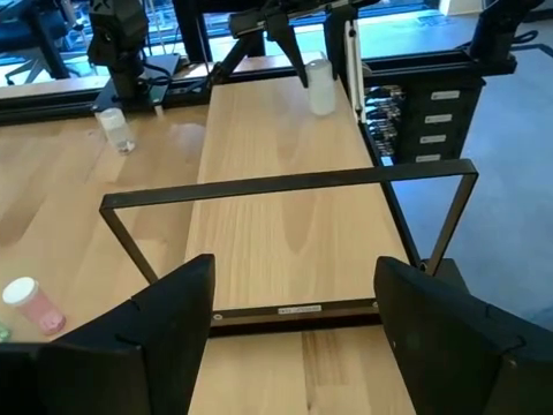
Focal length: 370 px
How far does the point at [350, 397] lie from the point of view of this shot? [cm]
The camera is 29.0 cm from the point at [350, 397].

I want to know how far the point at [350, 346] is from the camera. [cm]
31.9 cm or so.

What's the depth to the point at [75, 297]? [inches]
The point at [75, 297] sits about 14.8 in away.

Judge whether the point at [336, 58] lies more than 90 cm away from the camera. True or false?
False

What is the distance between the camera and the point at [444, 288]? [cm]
8.2 cm or so.

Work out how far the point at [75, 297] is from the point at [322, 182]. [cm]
About 31.1 cm apart.

